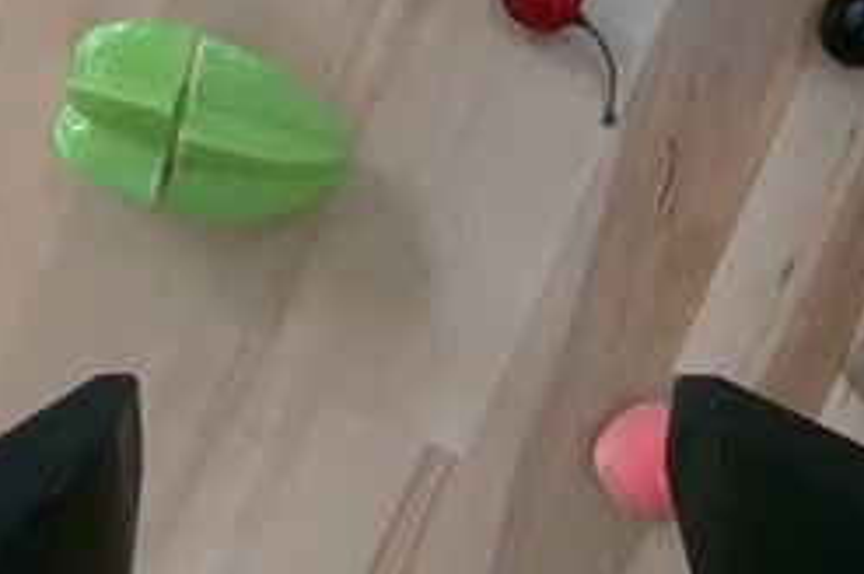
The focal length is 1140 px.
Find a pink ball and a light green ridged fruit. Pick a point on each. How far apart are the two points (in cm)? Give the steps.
Pink ball: pixel (634, 442), depth ≈ 30.7 cm
Light green ridged fruit: pixel (197, 134), depth ≈ 28.9 cm
Difference across the image ≈ 14.2 cm
Depth difference = 30.7 - 28.9 = 1.8 cm
Straight-line distance = √(difference across the image² + depth difference²) = √(14.2² + 1.8²) = 14.3 cm
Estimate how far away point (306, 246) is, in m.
0.33
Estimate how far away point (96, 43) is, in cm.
29.7
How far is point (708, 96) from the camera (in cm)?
32.8
